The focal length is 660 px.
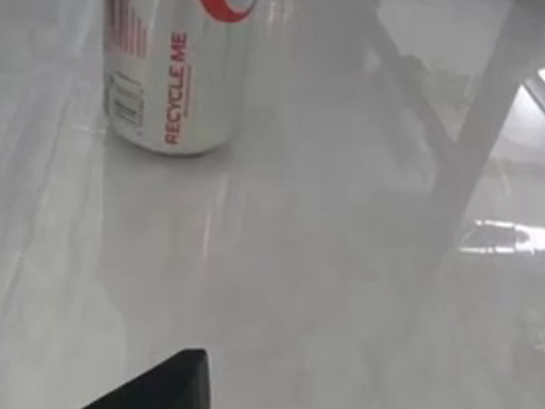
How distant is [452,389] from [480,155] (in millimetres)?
185

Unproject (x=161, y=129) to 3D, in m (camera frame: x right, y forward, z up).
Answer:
(-0.050, 0.310, 0.034)

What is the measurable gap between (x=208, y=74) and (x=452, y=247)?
0.453 ft

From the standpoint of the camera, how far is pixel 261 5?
0.502m

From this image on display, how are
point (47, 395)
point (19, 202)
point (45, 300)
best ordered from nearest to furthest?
1. point (47, 395)
2. point (45, 300)
3. point (19, 202)

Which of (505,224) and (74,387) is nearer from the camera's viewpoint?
(74,387)

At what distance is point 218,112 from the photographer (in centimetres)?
31.3

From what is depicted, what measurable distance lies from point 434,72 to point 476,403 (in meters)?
0.290

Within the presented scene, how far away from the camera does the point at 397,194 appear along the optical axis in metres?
0.339

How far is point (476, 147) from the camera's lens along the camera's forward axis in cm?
39.4

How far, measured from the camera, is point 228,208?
0.994 ft

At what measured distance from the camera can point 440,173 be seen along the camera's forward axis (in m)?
0.361

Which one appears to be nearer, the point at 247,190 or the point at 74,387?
the point at 74,387

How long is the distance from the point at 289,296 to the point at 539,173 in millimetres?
199

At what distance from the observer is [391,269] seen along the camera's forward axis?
11.38 inches

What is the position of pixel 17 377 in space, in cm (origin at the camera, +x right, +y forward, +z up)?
(-8.1, 21.1, -5.5)

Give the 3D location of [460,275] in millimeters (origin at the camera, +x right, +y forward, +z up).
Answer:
(86, 295, -33)

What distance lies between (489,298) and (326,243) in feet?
0.252

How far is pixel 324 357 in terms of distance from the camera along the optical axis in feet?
0.790

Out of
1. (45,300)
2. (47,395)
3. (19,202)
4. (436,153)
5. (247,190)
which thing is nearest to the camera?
(47,395)

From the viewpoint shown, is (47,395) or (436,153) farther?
(436,153)

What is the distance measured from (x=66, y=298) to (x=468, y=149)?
0.250 m

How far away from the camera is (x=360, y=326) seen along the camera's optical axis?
0.257 meters
